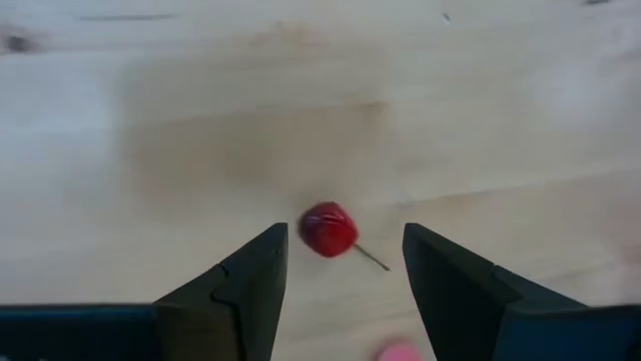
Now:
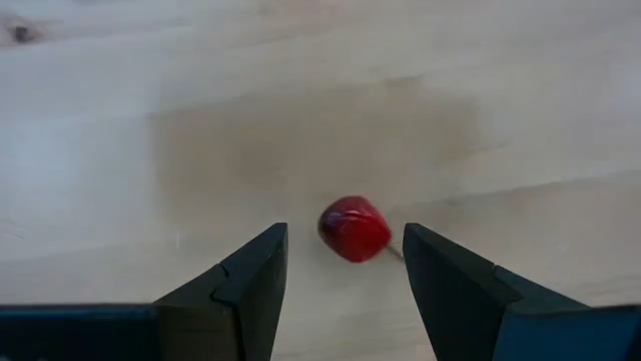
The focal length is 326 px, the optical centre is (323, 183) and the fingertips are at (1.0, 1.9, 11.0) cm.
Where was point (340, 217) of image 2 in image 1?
[319, 221]
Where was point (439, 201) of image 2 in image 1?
[392, 203]
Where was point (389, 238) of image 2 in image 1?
[356, 237]
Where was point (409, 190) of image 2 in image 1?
[369, 194]
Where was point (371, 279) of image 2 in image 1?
[340, 271]
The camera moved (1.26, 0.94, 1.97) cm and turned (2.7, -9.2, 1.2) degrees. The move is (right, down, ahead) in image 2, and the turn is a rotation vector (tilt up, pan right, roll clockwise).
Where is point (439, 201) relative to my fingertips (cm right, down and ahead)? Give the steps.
Match in image 1: (392, 203)
Lens distortion: small
With the camera's turn undone = (392, 203) rotated by (-2.7, 9.2, -1.2) degrees = (450, 218)
Parallax in y = 218 − 201 = 17 px
Pixels from centre = 218 − 183 = 35 px
Depth = (focal length × move down − pixels from centre × move ahead) ÷ parallax = (326 × 0.94 − 35 × 1.97) ÷ 17 = (306.44 − 68.95) ÷ 17 = 237.49 ÷ 17 = 14.0 cm
Right of the camera = (x − centre x) × depth ÷ focal length = (439 − 323) × 14.0 ÷ 326 = 5.0 cm
Down from the camera = (y − centre y) × depth ÷ focal length = (201 − 183) × 14.0 ÷ 326 = 0.8 cm
Offset = (right, down, depth) − fingertips = (5.0, 0.8, 14.0) − (1.0, 1.9, 11.0) = (4.0, -1.1, 3.0) cm
Between the fingers? no
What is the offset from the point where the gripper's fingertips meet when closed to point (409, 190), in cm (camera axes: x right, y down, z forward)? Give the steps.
Match in image 1: (369, 194)
Lens distortion: small
With the camera's turn undone = (369, 194) rotated by (-2.7, 9.2, -1.2) degrees = (425, 209)
Parallax in y = 209 − 190 = 19 px
Pixels from centre = 209 − 183 = 26 px
Depth = (focal length × move down − pixels from centre × move ahead) ÷ parallax = (326 × 0.94 − 26 × 1.97) ÷ 19 = (306.44 − 51.22) ÷ 19 = 255.22 ÷ 19 = 13.4 cm
Right of the camera = (x − centre x) × depth ÷ focal length = (409 − 323) × 13.4 ÷ 326 = 3.5 cm
Down from the camera = (y − centre y) × depth ÷ focal length = (190 − 183) × 13.4 ÷ 326 = 0.3 cm
Offset = (right, down, depth) − fingertips = (3.5, 0.3, 13.4) − (1.0, 1.9, 11.0) = (2.5, -1.6, 2.4) cm
Between the fingers? no
